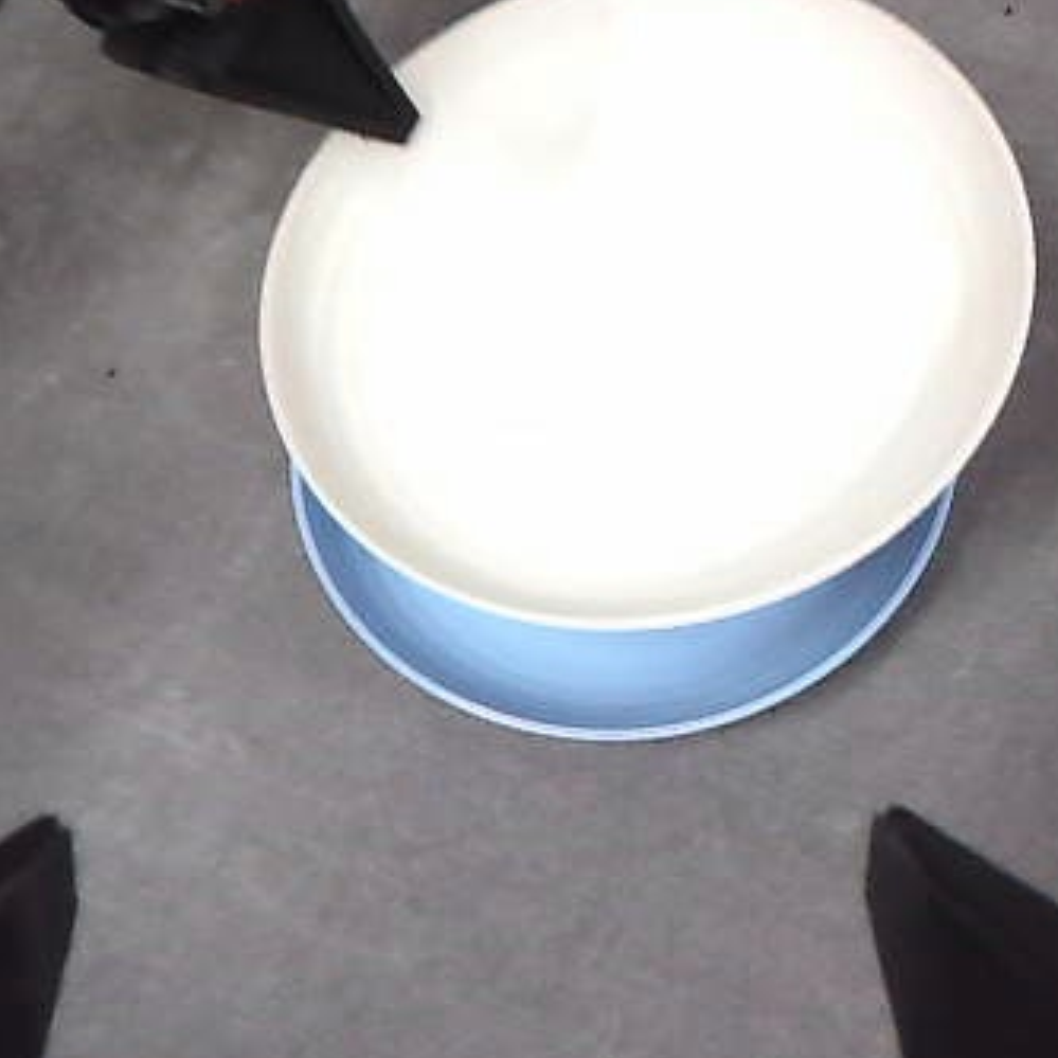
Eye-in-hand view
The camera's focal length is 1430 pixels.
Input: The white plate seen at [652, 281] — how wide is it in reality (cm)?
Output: 20.5 centimeters
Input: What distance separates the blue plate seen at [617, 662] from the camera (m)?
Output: 0.415 meters
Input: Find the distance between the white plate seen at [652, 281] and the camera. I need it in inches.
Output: 16.5 inches
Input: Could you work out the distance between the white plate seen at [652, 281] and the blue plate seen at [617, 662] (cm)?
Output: 11.2 centimeters
